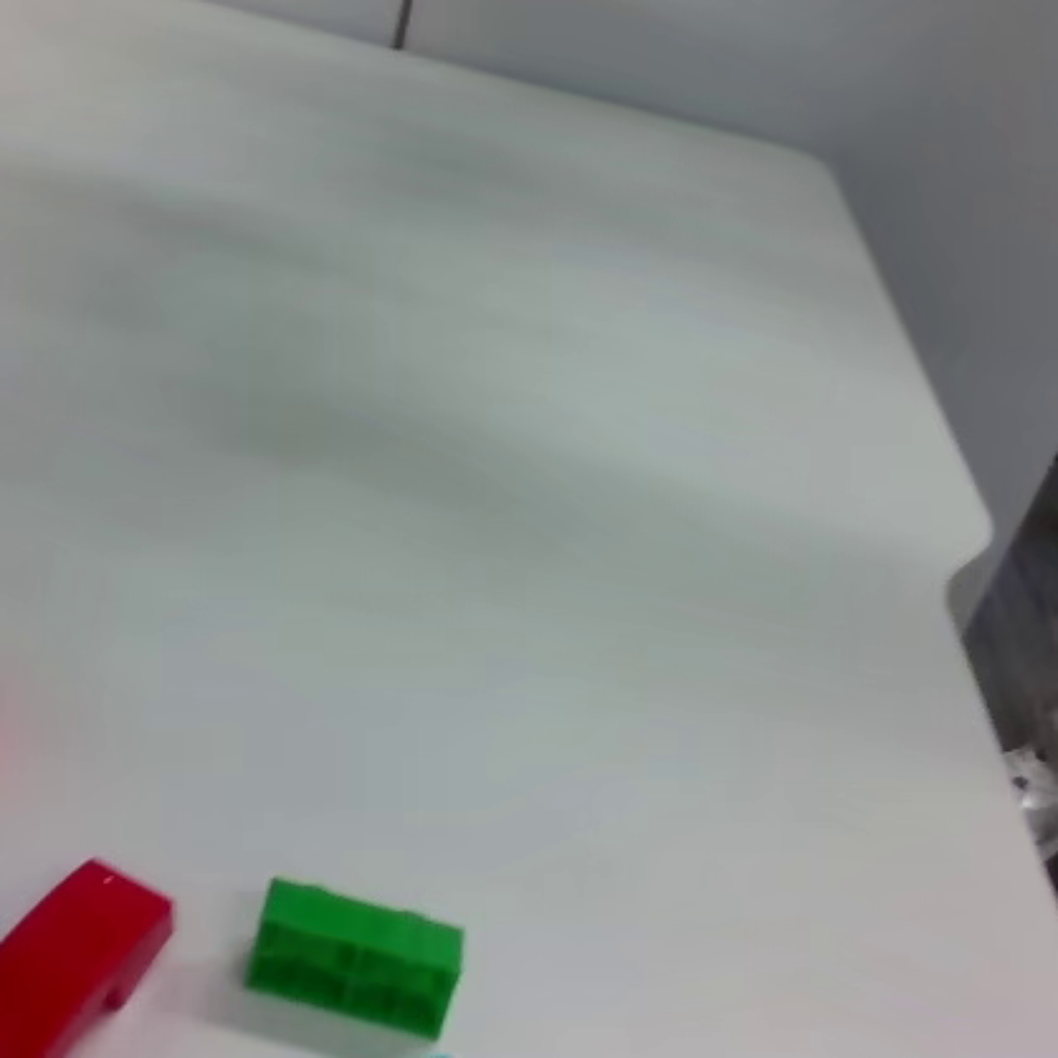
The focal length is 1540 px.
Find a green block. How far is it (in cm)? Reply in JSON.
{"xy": [342, 955], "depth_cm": 23.5}
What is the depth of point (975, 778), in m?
0.329
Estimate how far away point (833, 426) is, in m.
0.477
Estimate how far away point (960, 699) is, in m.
0.355
